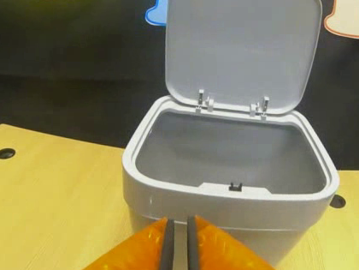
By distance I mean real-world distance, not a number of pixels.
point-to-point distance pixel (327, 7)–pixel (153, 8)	43.4 centimetres
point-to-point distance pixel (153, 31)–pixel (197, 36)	33.9 centimetres
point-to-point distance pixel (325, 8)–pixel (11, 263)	89.1 centimetres
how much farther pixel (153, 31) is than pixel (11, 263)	26.4 centimetres
